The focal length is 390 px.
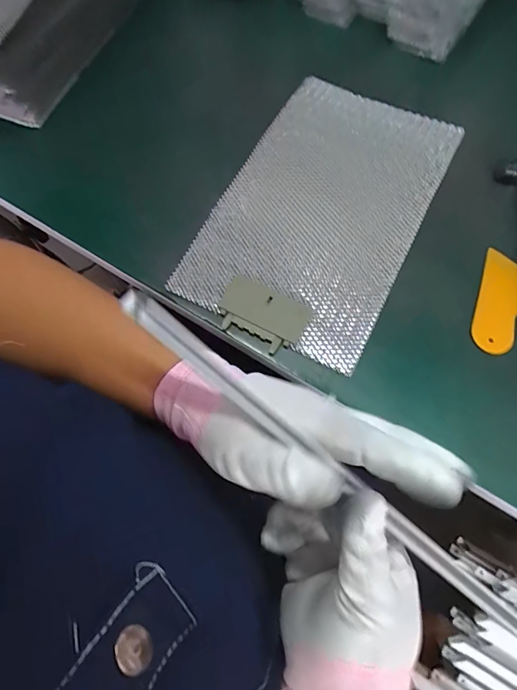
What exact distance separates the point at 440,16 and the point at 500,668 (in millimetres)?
743

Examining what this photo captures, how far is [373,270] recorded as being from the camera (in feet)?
1.268

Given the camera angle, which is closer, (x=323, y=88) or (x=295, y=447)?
(x=295, y=447)

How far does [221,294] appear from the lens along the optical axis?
1.280ft

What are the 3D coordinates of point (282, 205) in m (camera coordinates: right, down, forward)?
(0.027, -0.153, 0.426)

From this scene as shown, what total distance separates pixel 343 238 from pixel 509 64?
46.7 cm

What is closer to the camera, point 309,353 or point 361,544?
point 361,544

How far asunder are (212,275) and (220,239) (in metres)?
0.042

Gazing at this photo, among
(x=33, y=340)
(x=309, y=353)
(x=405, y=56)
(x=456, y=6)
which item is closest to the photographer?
(x=33, y=340)

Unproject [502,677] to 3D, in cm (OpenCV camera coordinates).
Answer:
(25.7, 35.1, 41.0)

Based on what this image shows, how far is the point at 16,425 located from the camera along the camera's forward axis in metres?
0.209

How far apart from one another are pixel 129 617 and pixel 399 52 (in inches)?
26.41

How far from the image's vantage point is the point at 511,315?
374 mm

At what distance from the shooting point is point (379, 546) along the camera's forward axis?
0.626 feet

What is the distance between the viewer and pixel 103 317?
25.3cm

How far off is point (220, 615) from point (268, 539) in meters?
0.048

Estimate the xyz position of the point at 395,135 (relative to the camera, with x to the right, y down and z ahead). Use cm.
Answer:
(16.2, -24.8, 46.1)

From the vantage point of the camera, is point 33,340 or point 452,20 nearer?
point 33,340

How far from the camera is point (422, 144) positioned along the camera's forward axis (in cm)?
45.0

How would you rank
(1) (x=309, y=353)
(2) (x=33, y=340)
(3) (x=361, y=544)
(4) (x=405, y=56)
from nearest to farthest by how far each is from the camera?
(3) (x=361, y=544) → (2) (x=33, y=340) → (1) (x=309, y=353) → (4) (x=405, y=56)

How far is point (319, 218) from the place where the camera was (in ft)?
1.361

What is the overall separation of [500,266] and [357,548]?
33.3 centimetres

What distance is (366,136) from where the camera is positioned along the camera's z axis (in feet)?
1.514
